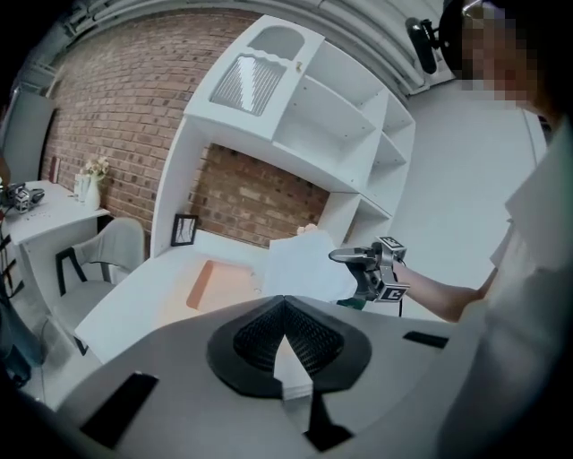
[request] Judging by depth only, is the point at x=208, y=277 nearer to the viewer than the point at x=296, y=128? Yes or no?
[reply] yes
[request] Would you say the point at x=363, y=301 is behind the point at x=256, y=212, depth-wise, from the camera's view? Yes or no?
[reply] no
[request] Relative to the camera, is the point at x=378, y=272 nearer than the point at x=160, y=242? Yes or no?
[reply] yes
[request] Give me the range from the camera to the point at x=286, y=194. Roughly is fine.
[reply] It's roughly 30 inches from the lens.
